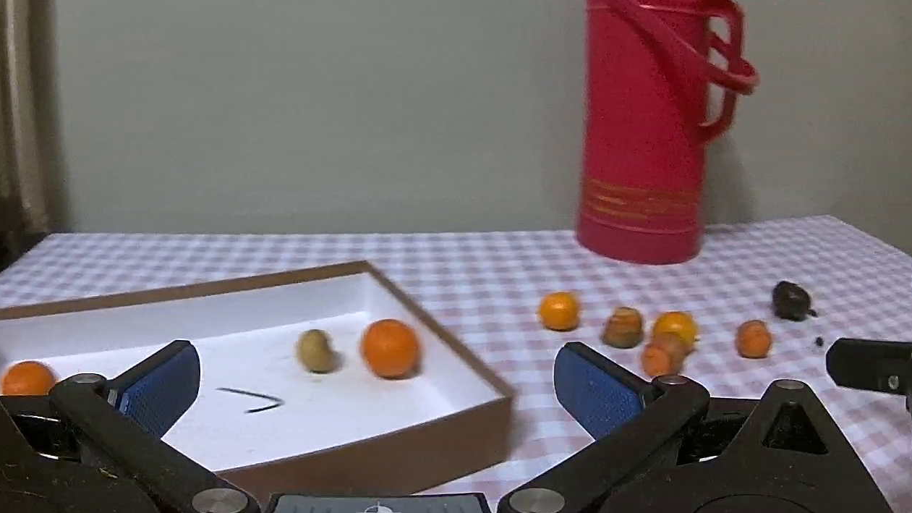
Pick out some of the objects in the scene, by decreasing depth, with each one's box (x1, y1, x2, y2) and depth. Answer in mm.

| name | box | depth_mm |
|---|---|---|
| orange fruit | [537, 292, 580, 332] | 400 |
| small brown fruit | [602, 307, 644, 349] | 368 |
| black round object | [772, 281, 815, 321] | 368 |
| small brown fruit | [297, 329, 338, 373] | 345 |
| orange fruit | [360, 318, 420, 378] | 341 |
| orange fruit | [652, 311, 699, 352] | 341 |
| orange fruit | [736, 320, 772, 358] | 327 |
| small brown fruit | [641, 333, 690, 378] | 318 |
| orange fruit | [1, 361, 57, 396] | 269 |

